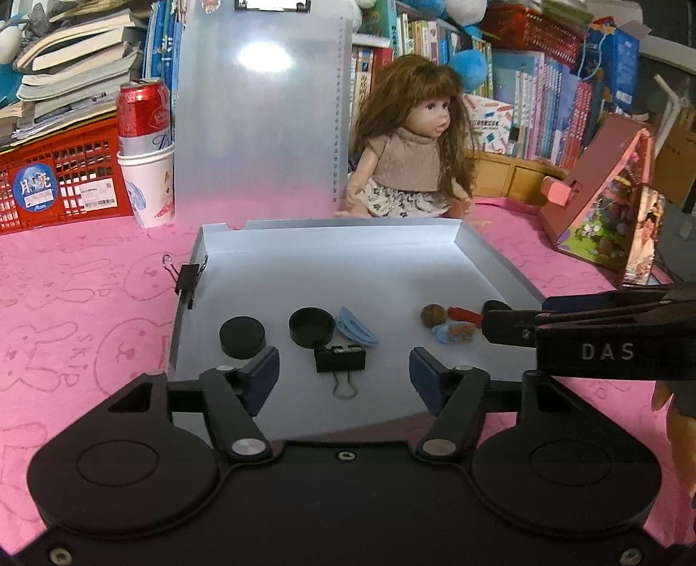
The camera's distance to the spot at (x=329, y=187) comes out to 40 cm.
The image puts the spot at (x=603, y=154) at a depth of 36 cm.
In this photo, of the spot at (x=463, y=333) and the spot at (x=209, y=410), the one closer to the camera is the spot at (x=209, y=410).
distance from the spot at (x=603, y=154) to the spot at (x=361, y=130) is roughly 38 cm
